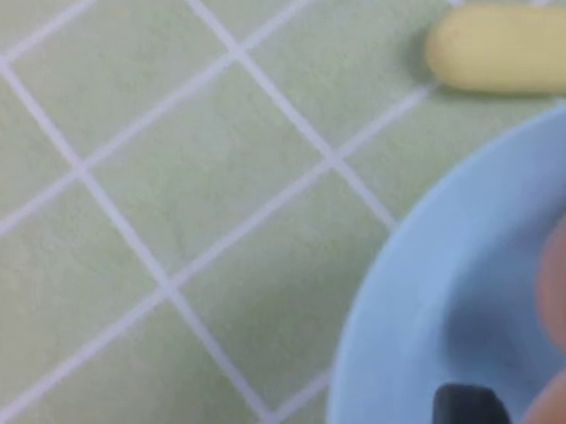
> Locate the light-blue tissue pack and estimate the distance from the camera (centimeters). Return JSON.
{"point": null, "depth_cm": null}
